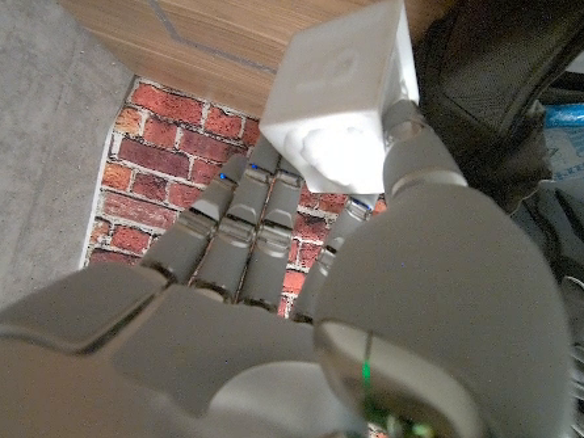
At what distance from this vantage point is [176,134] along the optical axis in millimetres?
774

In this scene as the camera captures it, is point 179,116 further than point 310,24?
Yes

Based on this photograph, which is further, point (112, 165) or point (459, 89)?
point (112, 165)

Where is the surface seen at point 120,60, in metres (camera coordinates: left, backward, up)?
(0.398, -0.702, 0.337)

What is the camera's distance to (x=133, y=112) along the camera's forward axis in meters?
0.76

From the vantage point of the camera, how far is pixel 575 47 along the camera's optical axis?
13.8 cm

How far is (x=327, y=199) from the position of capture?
0.73m

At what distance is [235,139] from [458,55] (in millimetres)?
651

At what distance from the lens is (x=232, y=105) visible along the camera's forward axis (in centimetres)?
73.4

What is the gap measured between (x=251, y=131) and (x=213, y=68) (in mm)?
225

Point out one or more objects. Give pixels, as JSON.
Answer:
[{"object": "white package", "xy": [348, 95]}]

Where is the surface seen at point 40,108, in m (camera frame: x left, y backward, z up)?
(0.462, -0.554, 0.187)

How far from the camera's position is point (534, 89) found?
0.17 m

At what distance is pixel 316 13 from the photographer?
13.40 inches

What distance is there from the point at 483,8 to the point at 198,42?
1.434 ft

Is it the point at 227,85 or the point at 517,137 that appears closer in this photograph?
the point at 517,137

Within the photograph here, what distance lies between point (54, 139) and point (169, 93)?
27.7 cm

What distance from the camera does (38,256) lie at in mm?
638
